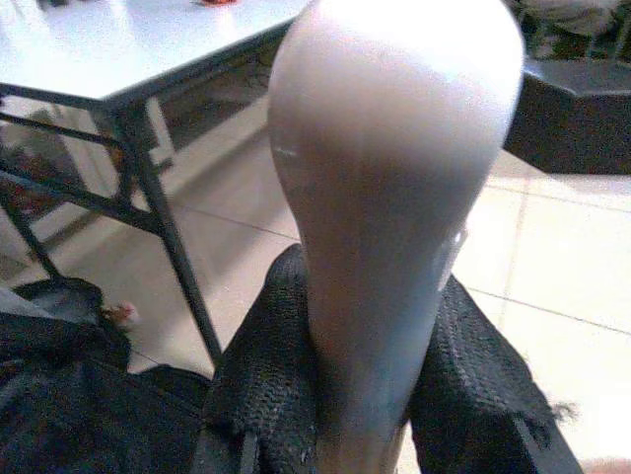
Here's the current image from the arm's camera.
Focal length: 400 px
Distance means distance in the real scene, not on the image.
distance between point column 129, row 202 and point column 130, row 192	2.0 cm.
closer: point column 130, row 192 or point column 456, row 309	Point column 456, row 309.
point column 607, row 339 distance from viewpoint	93.8 cm.
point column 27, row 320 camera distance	74.5 cm.
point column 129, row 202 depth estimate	55.2 cm.
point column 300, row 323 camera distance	6.5 cm.
